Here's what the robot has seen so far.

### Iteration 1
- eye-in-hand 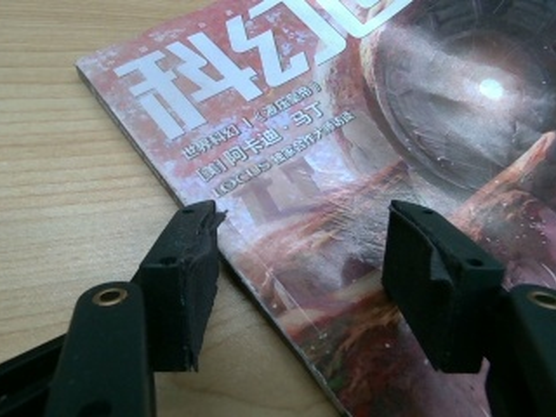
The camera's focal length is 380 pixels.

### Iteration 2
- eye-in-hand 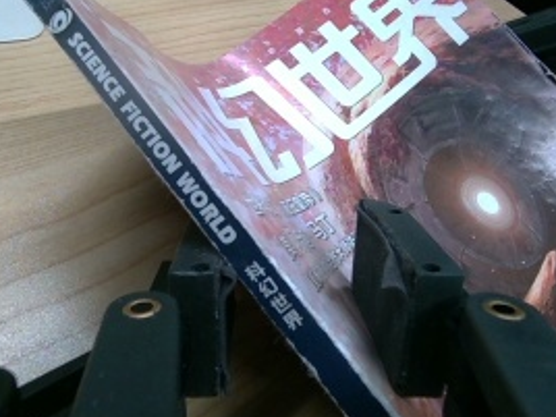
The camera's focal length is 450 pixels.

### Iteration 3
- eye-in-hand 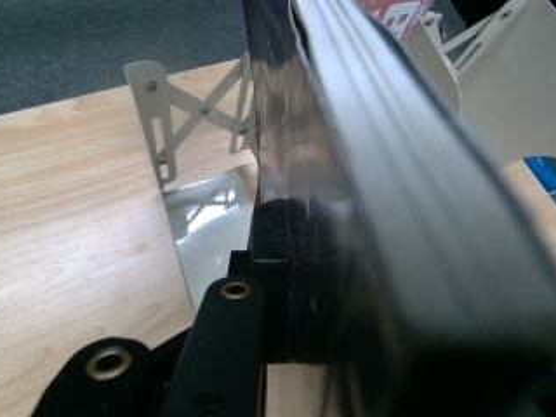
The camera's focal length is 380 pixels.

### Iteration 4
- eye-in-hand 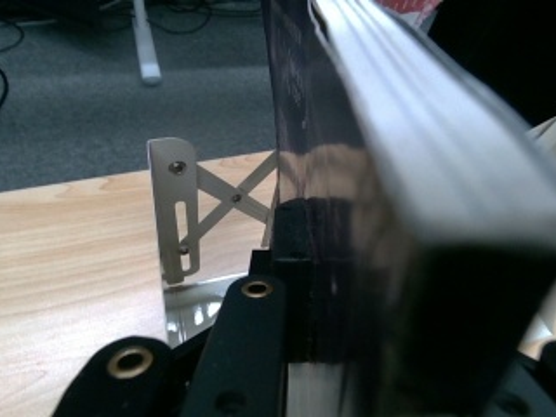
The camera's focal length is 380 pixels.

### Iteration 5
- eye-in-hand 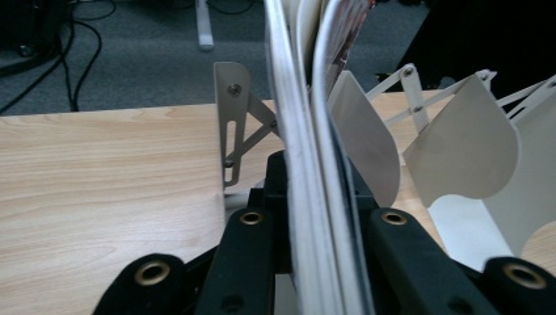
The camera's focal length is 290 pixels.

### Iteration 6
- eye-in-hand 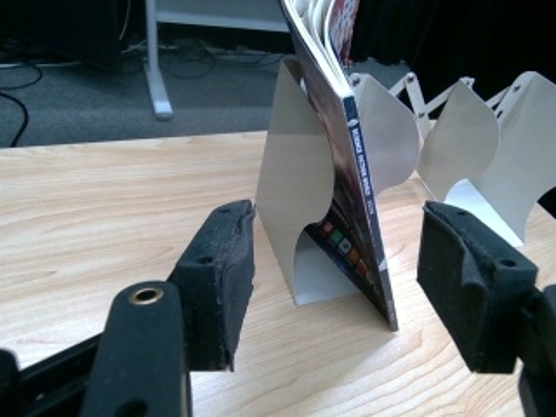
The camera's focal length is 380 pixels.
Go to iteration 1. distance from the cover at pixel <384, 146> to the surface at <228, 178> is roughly 6 centimetres
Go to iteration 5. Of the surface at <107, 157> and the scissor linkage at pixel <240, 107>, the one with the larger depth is the surface at <107, 157>.
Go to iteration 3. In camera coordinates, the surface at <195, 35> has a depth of 131 centimetres.
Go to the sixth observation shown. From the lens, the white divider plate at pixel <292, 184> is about 32 centimetres away.
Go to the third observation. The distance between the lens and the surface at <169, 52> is 126 centimetres.
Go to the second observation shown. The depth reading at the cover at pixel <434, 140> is 17 centimetres.
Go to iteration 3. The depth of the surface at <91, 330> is 31 centimetres.
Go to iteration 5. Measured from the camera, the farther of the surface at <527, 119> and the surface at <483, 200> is the surface at <483, 200>.
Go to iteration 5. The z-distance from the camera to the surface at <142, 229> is 28 centimetres.
